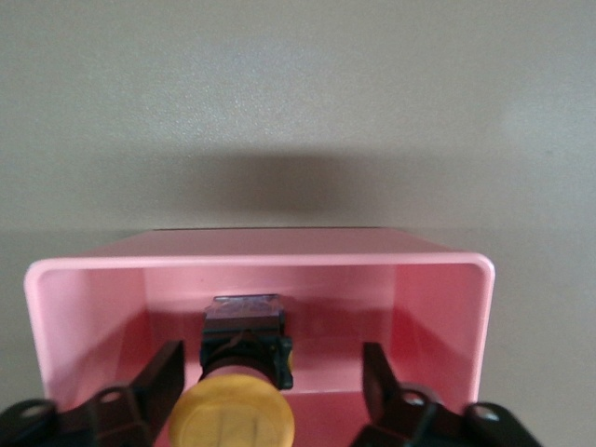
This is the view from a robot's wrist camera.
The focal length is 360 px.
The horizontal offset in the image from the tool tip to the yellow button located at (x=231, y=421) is 10 mm to the left.
